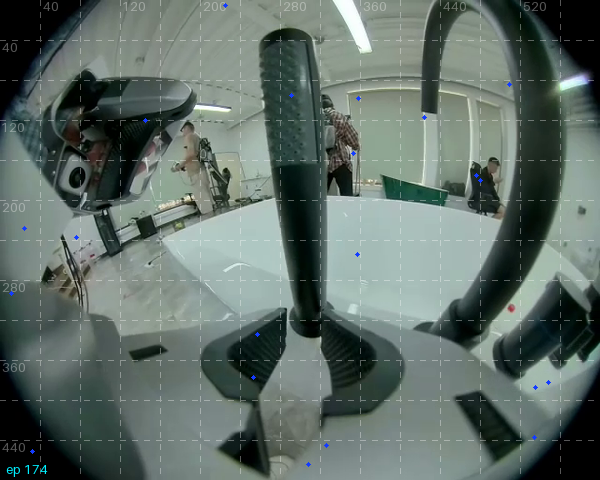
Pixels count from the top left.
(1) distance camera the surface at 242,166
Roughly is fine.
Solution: 15 ft
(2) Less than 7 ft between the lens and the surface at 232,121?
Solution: Nope
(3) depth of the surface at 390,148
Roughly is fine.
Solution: 8 ft
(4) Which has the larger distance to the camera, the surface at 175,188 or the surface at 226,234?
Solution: The surface at 175,188
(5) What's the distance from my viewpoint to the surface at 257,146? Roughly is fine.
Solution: 13 ft
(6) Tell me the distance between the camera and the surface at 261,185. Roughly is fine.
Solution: 13 ft
